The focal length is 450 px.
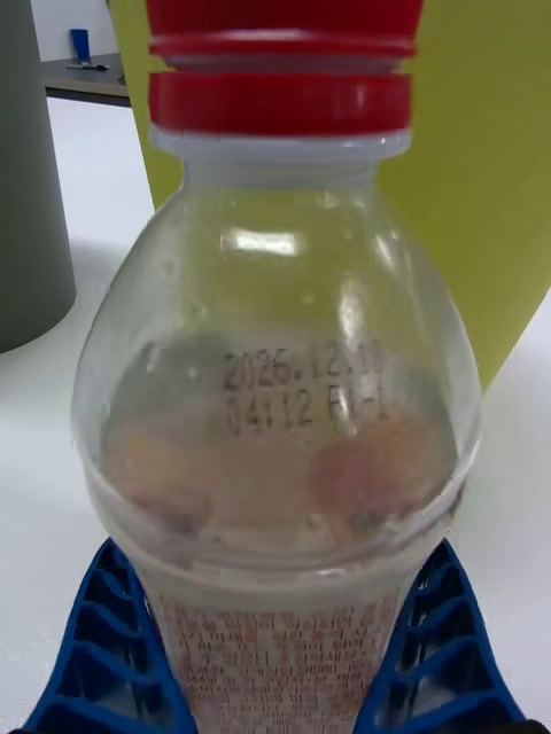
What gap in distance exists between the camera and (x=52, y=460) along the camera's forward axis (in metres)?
0.250

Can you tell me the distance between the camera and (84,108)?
92.0 centimetres

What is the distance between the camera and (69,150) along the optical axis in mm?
689

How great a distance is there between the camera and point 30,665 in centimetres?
17.1

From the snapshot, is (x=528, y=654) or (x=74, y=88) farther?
(x=74, y=88)

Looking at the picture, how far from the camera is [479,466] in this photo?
25.5 centimetres

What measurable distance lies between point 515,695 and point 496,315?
0.145 meters

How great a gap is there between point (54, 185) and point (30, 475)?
0.683 ft

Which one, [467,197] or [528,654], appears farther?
[528,654]

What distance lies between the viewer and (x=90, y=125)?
80.6cm

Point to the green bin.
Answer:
(495, 173)

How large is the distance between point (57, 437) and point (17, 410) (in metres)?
0.040

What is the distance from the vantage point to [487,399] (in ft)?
0.976

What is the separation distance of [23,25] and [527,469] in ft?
1.271

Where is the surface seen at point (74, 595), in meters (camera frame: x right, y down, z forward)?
(-0.085, 0.098, 0.193)

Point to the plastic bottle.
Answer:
(277, 401)

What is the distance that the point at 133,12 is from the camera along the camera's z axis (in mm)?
130

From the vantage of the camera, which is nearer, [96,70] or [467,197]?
[467,197]

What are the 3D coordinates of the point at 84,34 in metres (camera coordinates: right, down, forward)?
(-0.822, -1.483, 1.967)
